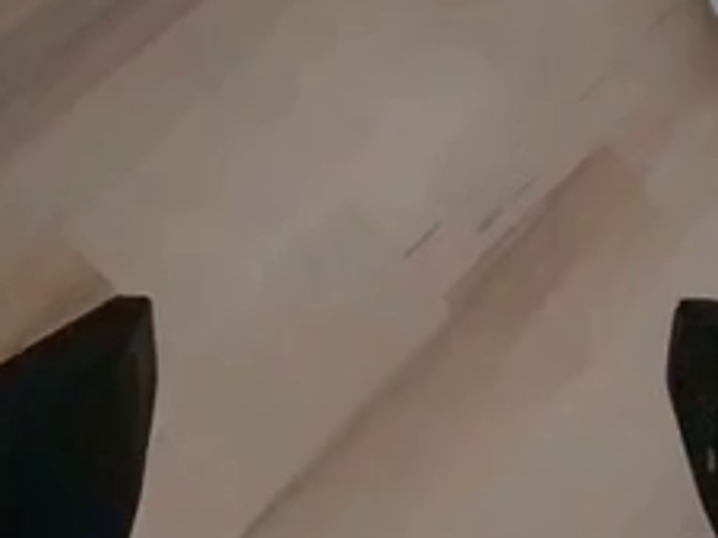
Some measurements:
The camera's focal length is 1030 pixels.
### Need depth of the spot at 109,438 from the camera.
9.1 centimeters.

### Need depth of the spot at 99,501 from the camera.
8.9 centimeters.

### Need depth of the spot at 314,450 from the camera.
28.8 centimeters.

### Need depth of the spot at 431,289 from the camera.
29.8 centimeters.

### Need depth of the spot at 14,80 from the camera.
25.8 centimeters.

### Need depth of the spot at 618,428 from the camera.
32.0 centimeters.

